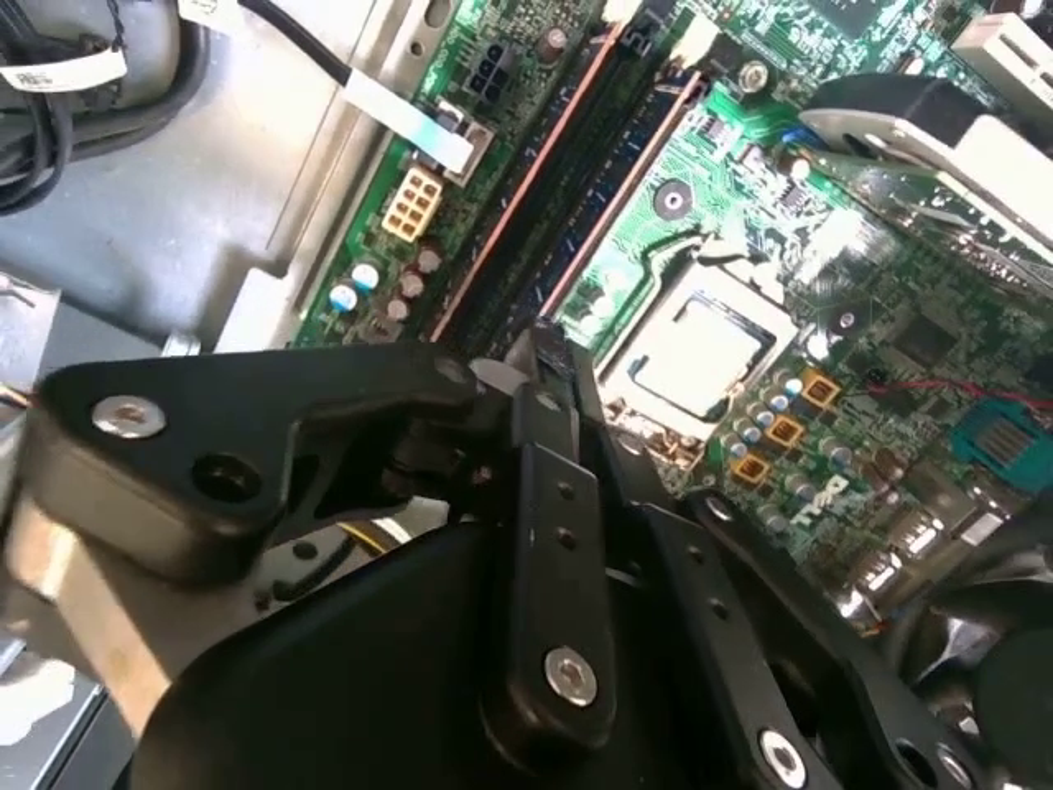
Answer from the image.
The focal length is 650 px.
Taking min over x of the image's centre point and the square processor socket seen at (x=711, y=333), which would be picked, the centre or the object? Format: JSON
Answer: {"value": "the centre"}
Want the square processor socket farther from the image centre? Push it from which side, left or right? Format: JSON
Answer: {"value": "left"}
